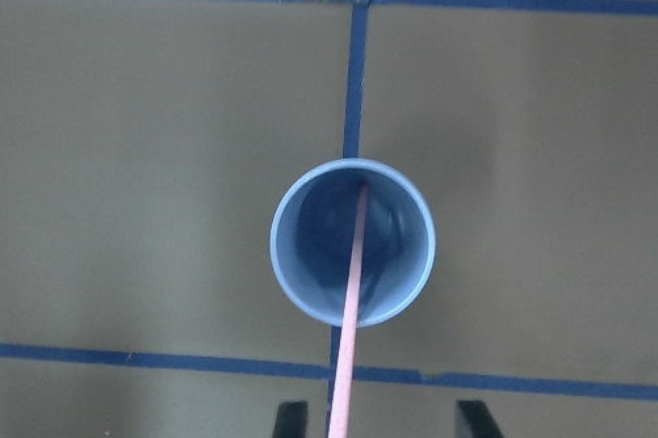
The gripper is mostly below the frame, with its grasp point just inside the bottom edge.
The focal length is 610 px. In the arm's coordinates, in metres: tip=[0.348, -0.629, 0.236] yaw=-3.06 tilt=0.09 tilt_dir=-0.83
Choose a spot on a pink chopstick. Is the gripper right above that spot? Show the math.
Pink chopstick: at (353, 283)
Where the gripper would land: (378, 325)
Gap right in the picture ≈ -0.012 m
Gap up in the picture ≈ 0.017 m
Picture right, in the arm's axes = (cos(yaw), sin(yaw)) = (cos(-3.06), sin(-3.06)) = (-0.997, -0.082)
Picture up, in the arm's axes = (-sin(yaw), cos(yaw)) = (0.082, -0.997)
Move = gap right * picture right + gap up * picture up = -0.012 * (-0.997, -0.082) + 0.017 * (0.082, -0.997) = (0.013, -0.016) m
Goal = tip + move = (0.348, -0.629) + (0.013, -0.016) = (0.361, -0.645) m
Length of the move = sqrt(0.013^2 + (-0.016)^2) = 0.021 m
Lined up (within 0.02 m)? 0.021 >= 0.02, so no
